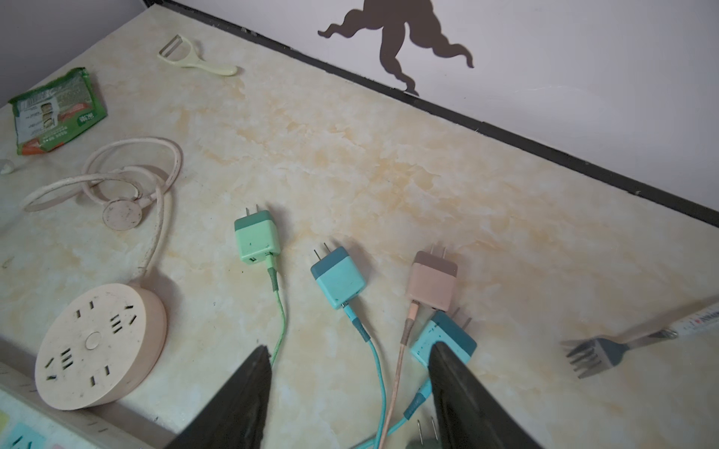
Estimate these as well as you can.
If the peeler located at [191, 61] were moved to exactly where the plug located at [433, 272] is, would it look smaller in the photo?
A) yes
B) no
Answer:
B
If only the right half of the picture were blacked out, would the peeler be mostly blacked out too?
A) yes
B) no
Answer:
B
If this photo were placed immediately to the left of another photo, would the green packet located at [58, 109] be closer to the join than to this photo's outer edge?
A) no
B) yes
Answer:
A
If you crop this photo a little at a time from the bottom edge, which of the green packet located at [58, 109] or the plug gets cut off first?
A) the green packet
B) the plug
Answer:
B
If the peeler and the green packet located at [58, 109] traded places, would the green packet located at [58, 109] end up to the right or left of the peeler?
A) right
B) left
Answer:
A
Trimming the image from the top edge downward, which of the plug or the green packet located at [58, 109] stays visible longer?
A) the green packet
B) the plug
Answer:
B
